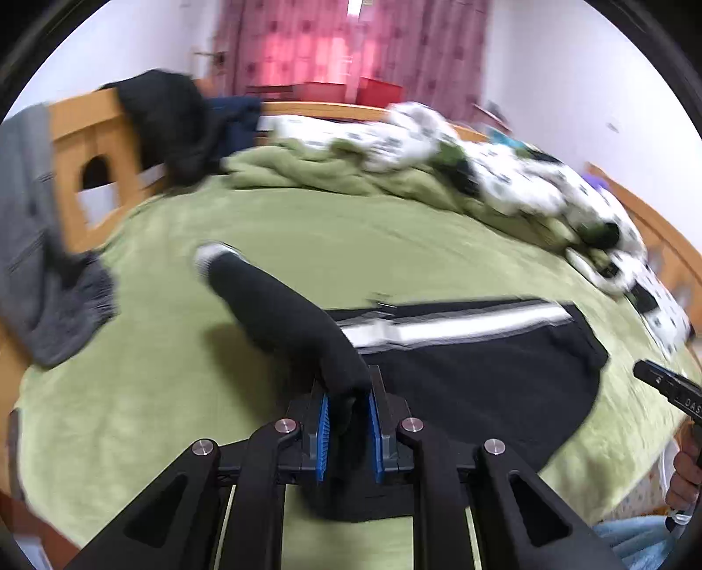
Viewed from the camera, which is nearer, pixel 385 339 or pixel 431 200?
pixel 385 339

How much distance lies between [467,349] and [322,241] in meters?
0.337

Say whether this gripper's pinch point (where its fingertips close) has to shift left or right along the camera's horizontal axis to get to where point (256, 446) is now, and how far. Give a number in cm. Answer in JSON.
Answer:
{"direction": "left", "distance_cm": 2.5}

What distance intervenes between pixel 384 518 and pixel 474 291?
1.315 feet

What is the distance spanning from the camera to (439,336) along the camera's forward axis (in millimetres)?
341

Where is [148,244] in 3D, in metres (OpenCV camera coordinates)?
(-0.433, -0.132, 0.460)

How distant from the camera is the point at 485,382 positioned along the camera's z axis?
29.5 centimetres

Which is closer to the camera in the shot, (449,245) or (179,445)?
(179,445)

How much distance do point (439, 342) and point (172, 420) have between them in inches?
13.13

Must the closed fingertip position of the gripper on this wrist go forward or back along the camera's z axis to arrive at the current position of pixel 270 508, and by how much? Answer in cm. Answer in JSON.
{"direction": "back", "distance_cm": 8.6}

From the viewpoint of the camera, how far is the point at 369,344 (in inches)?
12.09

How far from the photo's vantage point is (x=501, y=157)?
686mm

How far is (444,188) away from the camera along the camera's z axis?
0.716 meters

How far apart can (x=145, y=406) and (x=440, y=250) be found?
59.0 centimetres

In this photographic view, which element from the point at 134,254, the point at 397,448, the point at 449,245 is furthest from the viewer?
the point at 449,245

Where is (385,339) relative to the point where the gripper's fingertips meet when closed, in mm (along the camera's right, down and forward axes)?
(45, 7, 188)

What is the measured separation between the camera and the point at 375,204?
690 millimetres

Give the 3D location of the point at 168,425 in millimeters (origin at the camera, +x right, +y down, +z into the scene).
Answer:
(-191, 129, 220)

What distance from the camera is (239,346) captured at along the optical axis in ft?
1.035

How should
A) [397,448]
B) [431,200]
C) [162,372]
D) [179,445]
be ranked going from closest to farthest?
1. [397,448]
2. [179,445]
3. [162,372]
4. [431,200]

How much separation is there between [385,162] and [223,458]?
30.60 inches

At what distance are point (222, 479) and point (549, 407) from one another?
15.10 inches

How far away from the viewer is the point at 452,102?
180.1cm

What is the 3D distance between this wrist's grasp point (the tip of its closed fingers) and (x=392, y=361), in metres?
0.185

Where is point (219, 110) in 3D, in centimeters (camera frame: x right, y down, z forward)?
(-43.8, -66.5, 66.6)

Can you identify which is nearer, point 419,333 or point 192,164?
point 419,333

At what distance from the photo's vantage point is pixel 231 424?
0.239 m
